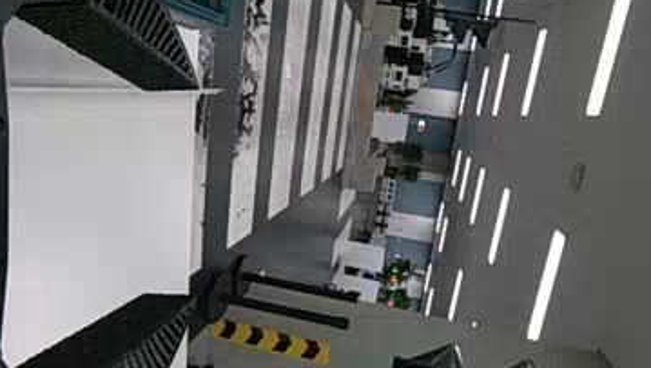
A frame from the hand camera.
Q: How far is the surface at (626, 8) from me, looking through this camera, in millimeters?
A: 3338 millimeters.
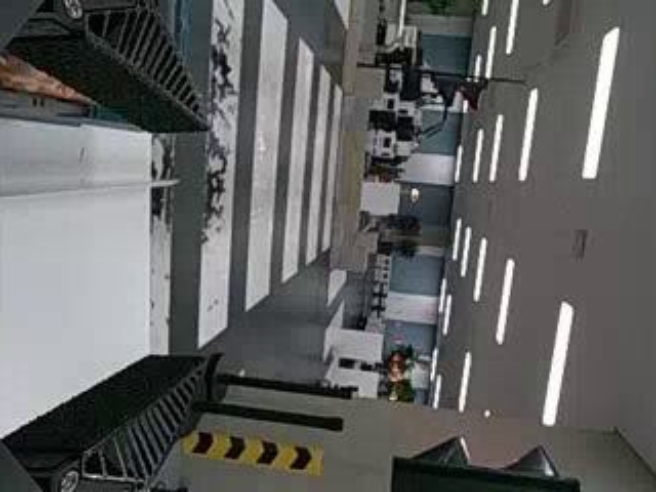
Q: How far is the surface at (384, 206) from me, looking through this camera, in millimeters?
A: 9107 millimeters.
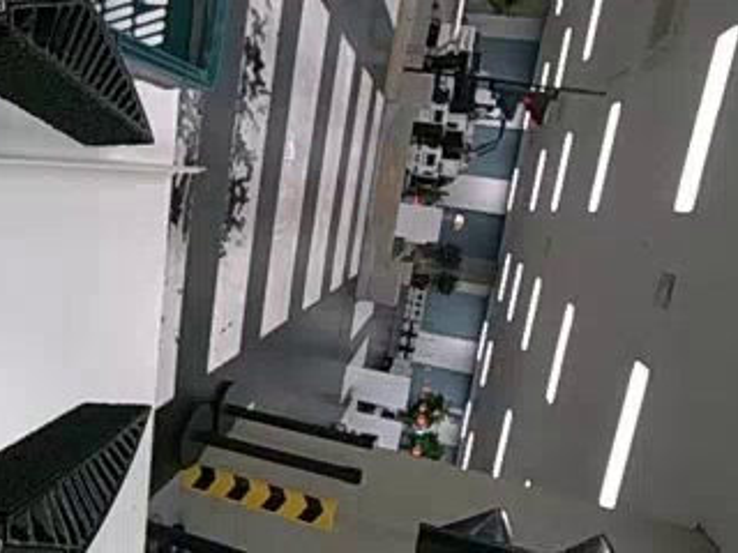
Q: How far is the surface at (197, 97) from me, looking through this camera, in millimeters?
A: 1996 millimeters.
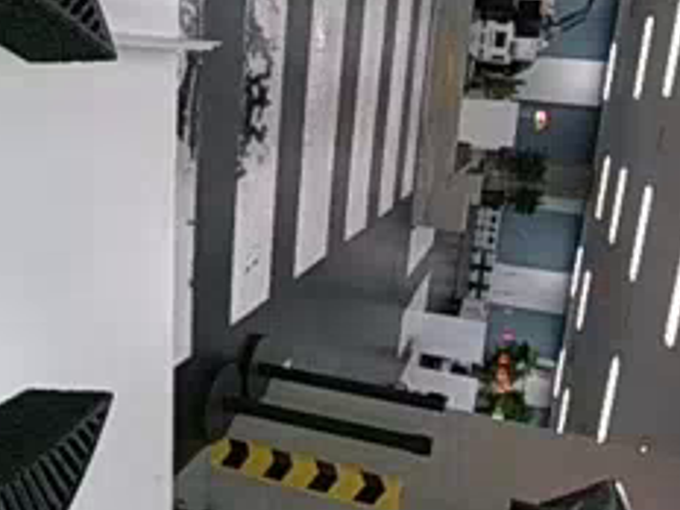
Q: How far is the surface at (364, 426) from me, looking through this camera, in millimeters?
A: 2465 millimeters.
